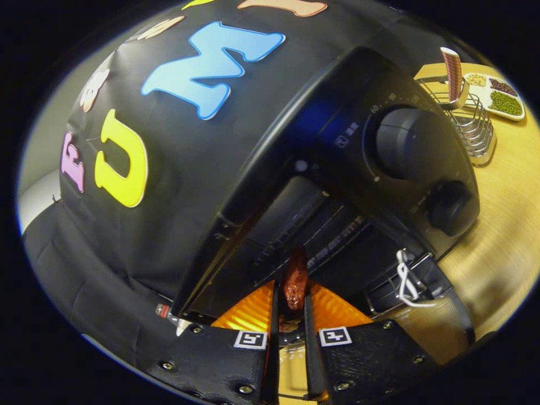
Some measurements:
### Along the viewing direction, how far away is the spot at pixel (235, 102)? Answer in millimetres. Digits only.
353

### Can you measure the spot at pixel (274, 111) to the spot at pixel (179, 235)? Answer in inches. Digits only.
19.9

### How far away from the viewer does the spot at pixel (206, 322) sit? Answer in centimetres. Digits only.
17.7

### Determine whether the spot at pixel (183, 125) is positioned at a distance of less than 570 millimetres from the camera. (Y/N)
Y.

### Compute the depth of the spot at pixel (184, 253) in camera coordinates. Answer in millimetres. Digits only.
576

